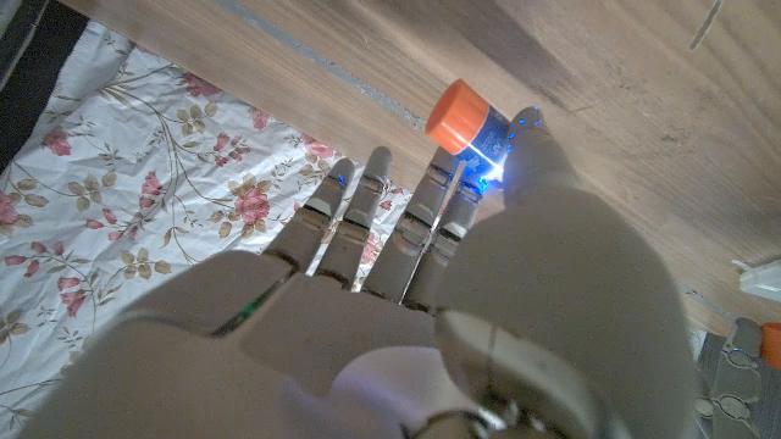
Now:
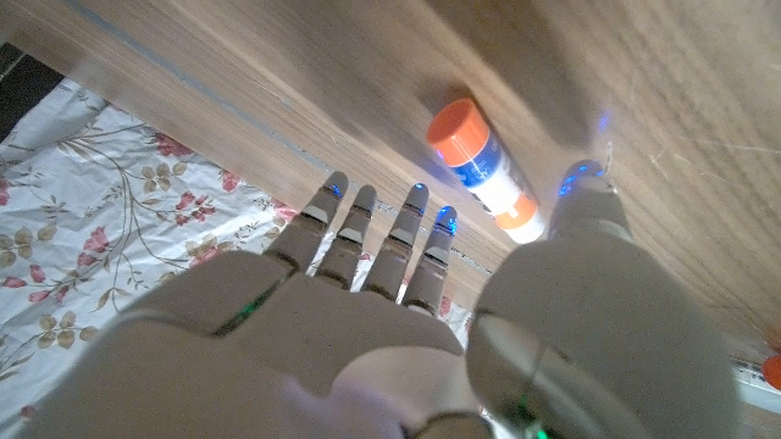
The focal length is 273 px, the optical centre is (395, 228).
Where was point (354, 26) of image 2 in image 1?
out of view
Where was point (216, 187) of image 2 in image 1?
[248, 126]
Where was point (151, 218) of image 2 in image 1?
[194, 161]
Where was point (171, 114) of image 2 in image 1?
[195, 44]
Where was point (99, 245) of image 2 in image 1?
[154, 189]
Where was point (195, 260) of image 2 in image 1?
[239, 199]
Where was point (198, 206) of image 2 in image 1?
[234, 146]
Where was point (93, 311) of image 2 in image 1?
[161, 247]
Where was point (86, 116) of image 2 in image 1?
[116, 61]
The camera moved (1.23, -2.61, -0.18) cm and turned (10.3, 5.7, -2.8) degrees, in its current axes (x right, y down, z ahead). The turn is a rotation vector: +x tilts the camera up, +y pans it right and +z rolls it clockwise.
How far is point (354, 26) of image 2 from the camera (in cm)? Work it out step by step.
Same point in image 1: out of view, so can't triangulate
Depth ~ 12.6 cm
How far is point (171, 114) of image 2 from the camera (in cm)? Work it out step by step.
Same point in image 1: (195, 44)
Lens distortion: small, but non-square pixels can throw off triangulation
Depth ~ 33.3 cm
